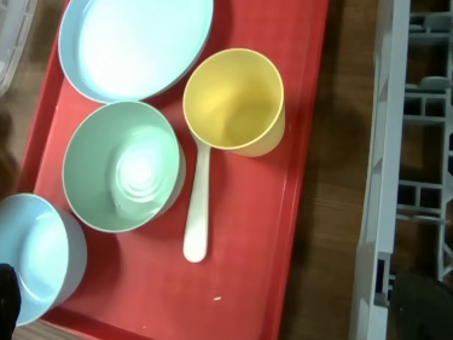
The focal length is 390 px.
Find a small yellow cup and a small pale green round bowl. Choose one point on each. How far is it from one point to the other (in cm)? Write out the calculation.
Small yellow cup: pixel (234, 91), depth ≈ 34.2 cm
Small pale green round bowl: pixel (125, 159), depth ≈ 38.9 cm
Gap across the image ≈ 12.2 cm
Depth gap = 38.9 - 34.2 = 4.7 cm
Distance = √(gap across the image² + depth gap²) = √(12.2² + 4.7²) = 13.1 cm
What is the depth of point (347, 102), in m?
0.344
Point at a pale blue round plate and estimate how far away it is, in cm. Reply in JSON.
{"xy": [140, 9], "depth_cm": 44.0}
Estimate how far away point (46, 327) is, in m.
0.388
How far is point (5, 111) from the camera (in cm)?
47.7
